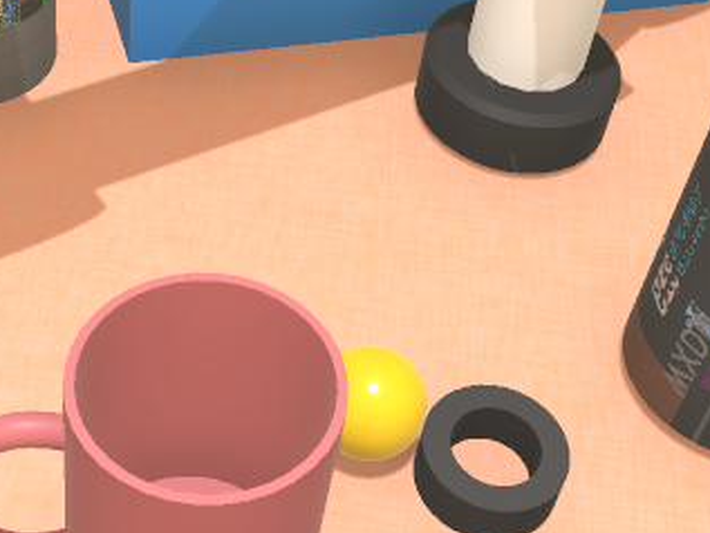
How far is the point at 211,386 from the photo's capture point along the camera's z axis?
17.26 inches

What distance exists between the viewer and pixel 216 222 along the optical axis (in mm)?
560

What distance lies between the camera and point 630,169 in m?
0.615

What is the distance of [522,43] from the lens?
0.569 meters

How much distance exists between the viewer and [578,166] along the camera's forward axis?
2.006 ft
